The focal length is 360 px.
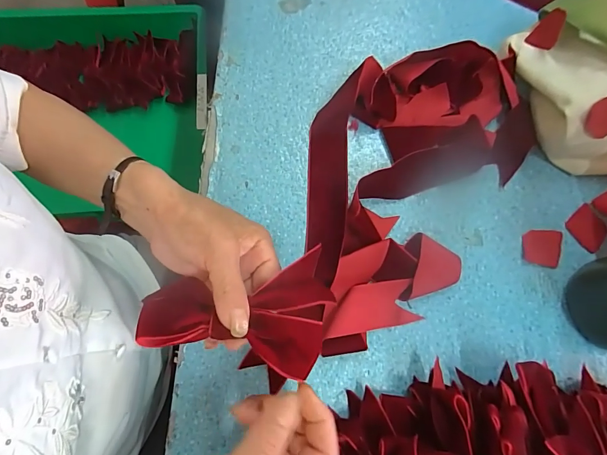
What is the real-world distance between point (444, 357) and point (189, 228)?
0.792 ft

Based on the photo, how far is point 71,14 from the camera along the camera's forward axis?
1.911ft

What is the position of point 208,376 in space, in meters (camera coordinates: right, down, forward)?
(-0.079, 0.124, 0.295)

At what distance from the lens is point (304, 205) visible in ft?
1.15

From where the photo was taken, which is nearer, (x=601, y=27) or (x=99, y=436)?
(x=99, y=436)

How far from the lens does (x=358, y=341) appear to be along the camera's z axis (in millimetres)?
310

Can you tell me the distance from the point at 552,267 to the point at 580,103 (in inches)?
5.81

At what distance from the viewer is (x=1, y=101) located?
25.2cm

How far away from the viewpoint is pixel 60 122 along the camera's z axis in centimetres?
27.9

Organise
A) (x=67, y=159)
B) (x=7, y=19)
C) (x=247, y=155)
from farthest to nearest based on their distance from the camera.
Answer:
1. (x=7, y=19)
2. (x=247, y=155)
3. (x=67, y=159)

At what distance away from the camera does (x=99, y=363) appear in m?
0.26

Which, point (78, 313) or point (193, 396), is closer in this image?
point (78, 313)

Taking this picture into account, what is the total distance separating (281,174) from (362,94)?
0.12m

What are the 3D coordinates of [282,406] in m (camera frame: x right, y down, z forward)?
(-0.013, 0.107, 0.217)

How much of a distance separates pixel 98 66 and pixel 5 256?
55.7 cm

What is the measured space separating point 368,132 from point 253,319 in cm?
23.8

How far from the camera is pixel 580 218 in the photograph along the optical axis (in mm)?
375

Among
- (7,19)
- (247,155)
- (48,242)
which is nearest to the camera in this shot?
(48,242)

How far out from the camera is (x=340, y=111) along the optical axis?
1.245 ft

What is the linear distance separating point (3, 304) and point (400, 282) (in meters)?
0.29

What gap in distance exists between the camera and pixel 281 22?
1.360 feet

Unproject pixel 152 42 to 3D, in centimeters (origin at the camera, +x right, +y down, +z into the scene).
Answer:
(-27.4, -33.4, 63.2)

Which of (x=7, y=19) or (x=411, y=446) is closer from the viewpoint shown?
(x=411, y=446)
